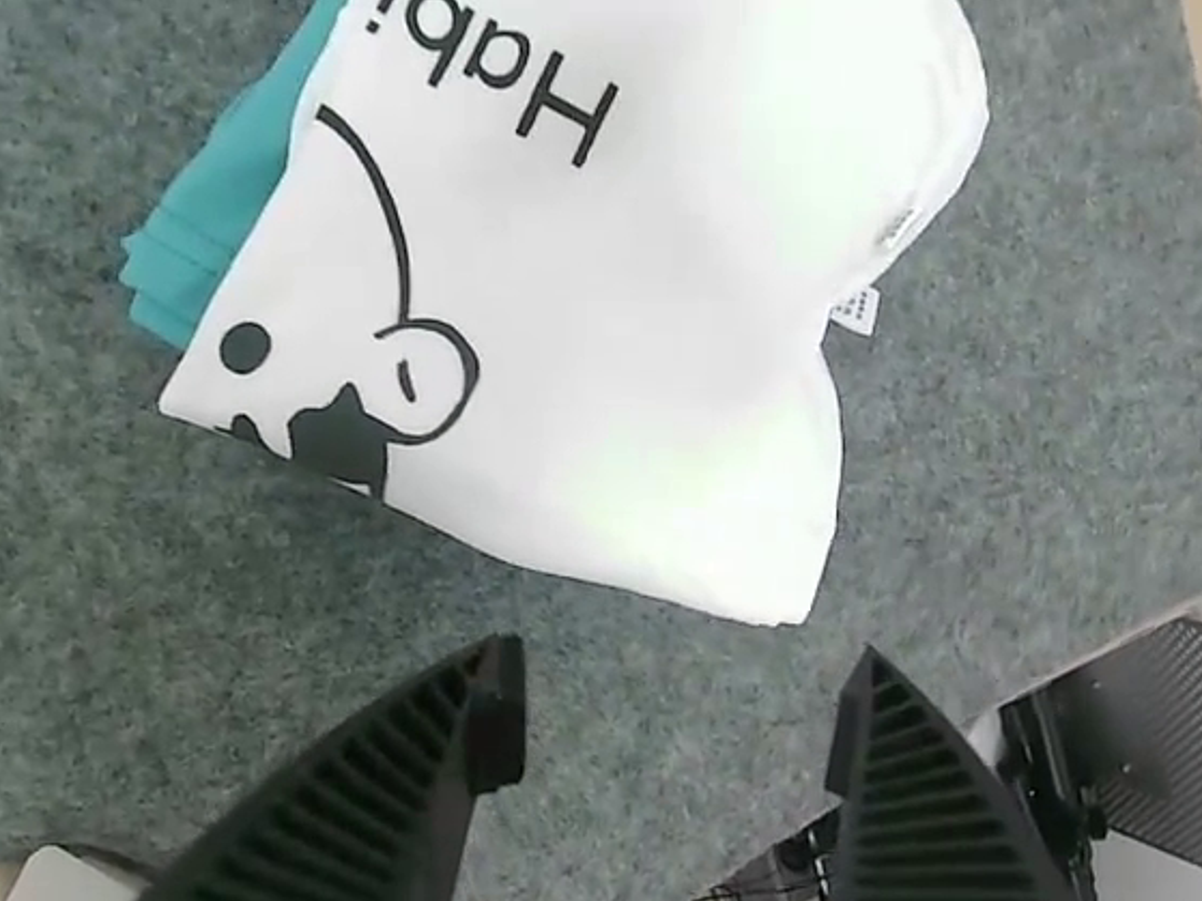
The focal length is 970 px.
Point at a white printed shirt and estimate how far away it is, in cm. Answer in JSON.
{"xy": [592, 315], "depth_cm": 21.0}
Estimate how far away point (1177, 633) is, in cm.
90.2
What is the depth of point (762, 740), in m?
0.30
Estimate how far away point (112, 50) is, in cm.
24.1
